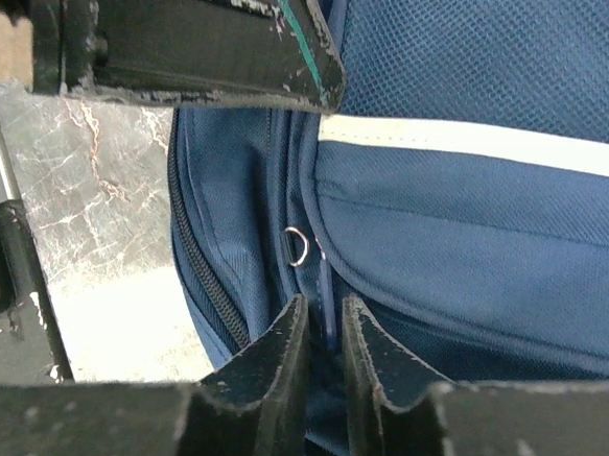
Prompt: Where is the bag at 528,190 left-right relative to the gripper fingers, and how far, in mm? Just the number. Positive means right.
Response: 57

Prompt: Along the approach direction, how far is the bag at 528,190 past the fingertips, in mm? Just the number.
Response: 12

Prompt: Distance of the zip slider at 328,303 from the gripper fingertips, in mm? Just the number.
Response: 1

